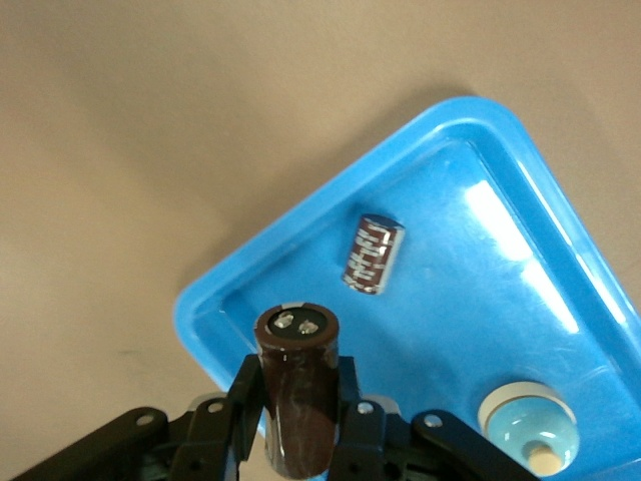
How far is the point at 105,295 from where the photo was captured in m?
0.317

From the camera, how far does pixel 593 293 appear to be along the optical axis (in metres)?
0.233

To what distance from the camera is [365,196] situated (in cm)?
25.8

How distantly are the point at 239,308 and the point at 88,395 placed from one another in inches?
7.30

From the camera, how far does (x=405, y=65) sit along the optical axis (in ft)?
0.766

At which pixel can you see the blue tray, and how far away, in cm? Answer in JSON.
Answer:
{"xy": [300, 226], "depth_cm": 24.2}

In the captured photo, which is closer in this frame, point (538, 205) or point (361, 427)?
point (361, 427)

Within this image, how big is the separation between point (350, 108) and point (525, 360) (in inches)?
8.53

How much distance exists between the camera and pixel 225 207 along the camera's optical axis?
0.912 feet

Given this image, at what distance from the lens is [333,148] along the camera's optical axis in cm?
25.5

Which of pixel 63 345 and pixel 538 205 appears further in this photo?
pixel 63 345

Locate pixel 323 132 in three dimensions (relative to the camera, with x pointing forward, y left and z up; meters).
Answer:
(0.252, 0.000, 0.073)

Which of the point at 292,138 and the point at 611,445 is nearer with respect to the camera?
the point at 292,138

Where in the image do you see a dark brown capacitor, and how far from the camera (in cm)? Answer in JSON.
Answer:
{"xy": [296, 392], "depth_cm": 12.9}

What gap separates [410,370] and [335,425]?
17.1 cm

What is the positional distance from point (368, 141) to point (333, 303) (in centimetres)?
11.7

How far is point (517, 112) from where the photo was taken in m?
0.233

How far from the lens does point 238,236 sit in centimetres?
28.4

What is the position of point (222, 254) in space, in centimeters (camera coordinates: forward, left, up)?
(28.9, 7.5, -0.7)
